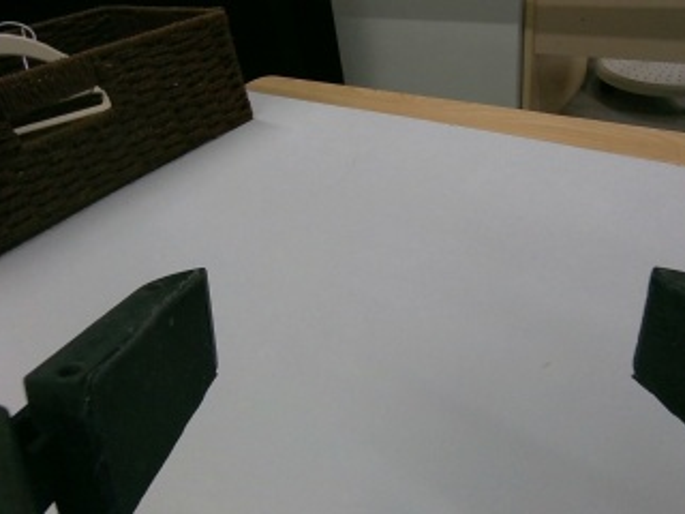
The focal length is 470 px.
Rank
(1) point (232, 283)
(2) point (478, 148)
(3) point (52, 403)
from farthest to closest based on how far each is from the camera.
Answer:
(2) point (478, 148) > (1) point (232, 283) > (3) point (52, 403)

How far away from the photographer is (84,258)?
1.291 ft

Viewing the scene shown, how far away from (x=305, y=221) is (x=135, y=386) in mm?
302

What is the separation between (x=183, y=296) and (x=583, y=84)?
2.121 m

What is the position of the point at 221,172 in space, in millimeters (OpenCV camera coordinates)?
(-116, -82, 464)

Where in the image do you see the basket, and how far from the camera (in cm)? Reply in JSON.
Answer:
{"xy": [58, 161], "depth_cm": 42.7}

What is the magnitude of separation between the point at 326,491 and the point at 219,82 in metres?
0.439

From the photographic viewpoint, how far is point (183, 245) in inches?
14.87

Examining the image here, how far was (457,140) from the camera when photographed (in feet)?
1.389

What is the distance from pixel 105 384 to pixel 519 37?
1.528 meters

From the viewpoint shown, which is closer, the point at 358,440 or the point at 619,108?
the point at 358,440

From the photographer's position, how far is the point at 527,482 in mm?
186

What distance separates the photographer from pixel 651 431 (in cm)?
18.9

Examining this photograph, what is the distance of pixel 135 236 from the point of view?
1.323ft

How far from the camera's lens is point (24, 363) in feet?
1.019

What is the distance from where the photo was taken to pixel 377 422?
0.731ft

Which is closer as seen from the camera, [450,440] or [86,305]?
[450,440]

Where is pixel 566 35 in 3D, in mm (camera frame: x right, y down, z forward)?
(645, -639, 1282)
